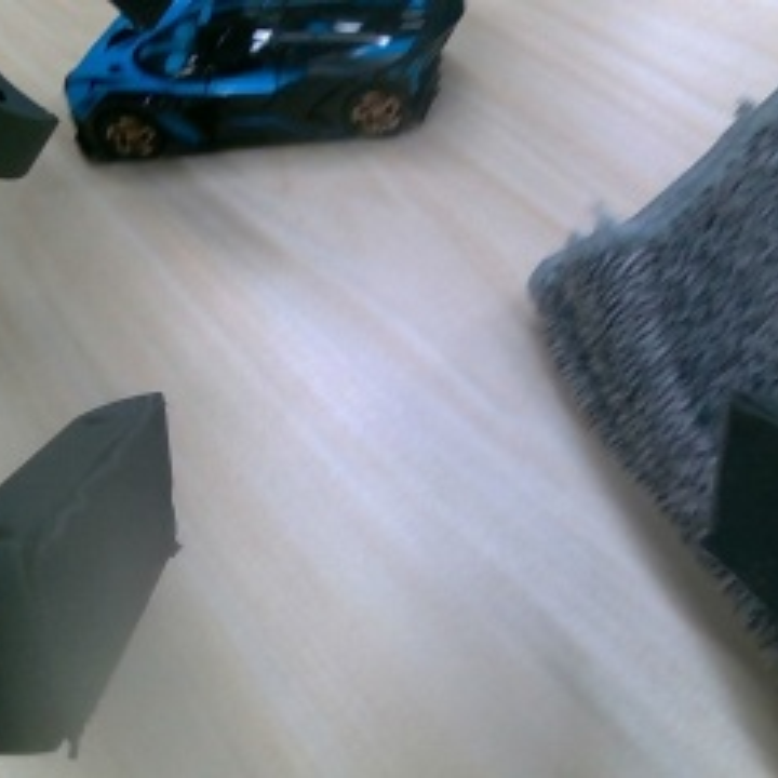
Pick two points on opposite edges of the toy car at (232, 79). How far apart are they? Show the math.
Real size ≈ 13.0 cm
Edges: (66, 79), (436, 79)
Size in pixels = 436 - 66 = 370 px
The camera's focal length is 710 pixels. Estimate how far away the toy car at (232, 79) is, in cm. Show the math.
Distance = focal length × real size / size in pixels = 710 × 13.0 / 370 = 24.9 cm
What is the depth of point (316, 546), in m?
0.18
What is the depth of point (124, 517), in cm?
8.3
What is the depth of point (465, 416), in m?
0.19
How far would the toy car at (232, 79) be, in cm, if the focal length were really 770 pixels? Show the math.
Distance = focal length × real size / size in pixels = 770 × 13.0 / 370 = 27.1 cm
